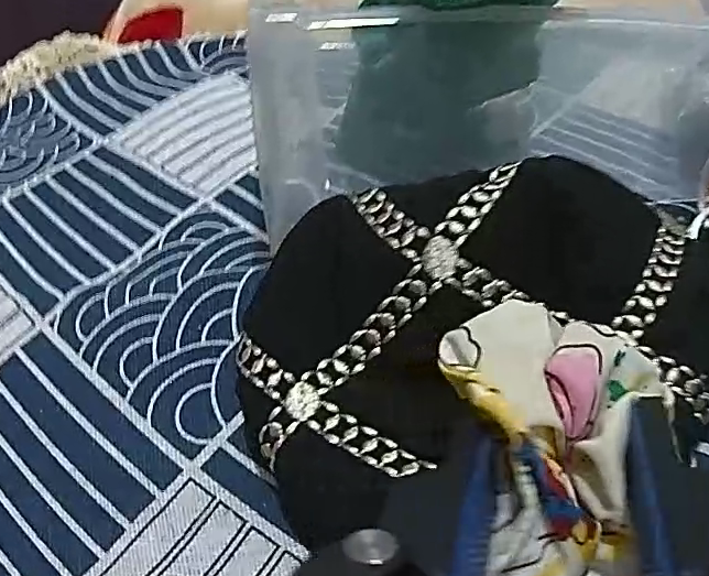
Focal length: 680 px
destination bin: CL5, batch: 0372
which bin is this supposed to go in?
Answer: bin CL5
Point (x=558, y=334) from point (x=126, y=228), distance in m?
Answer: 0.163
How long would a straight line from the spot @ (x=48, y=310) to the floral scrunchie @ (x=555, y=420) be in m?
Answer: 0.162
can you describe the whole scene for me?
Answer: a gripper at the bottom is holding a crumpled, multicolored piece of fabric over a black item with a silver chain pattern. behind that is a see-through plastic container or bag with something dark green showing through it, and it all sits on blue and white patterned cloth.
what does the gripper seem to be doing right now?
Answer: it looks like it's picking up or moving a bunched-up piece of colorful fabric.
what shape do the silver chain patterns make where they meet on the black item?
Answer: they cross over each other in an x shape.
